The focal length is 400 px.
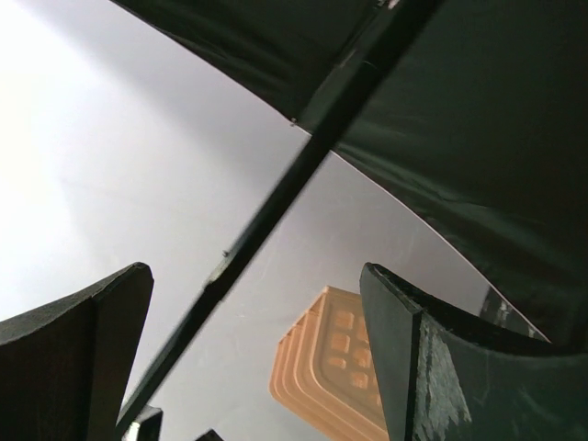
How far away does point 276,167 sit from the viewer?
63.6 cm

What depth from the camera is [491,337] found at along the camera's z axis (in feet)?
0.258

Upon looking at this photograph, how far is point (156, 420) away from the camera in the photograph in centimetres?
39.4

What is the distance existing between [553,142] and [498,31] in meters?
0.101

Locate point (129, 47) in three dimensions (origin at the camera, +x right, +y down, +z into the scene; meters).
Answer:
(-0.262, -0.274, 0.617)

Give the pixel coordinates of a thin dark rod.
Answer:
[289, 175]

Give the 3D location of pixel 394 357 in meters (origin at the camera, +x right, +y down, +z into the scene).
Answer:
(0.028, 0.038, 0.111)

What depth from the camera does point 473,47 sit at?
1.081ft

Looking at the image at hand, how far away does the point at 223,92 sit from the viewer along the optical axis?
2.050ft

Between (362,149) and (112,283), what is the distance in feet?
1.433

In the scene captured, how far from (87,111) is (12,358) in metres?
0.662

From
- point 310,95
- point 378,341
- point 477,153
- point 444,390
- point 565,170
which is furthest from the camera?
point 310,95

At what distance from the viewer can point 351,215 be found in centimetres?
64.9

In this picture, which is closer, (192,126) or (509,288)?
(509,288)

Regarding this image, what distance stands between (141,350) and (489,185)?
592 millimetres

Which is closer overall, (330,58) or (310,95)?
(330,58)

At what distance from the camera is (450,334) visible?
0.081m

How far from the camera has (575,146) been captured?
319mm
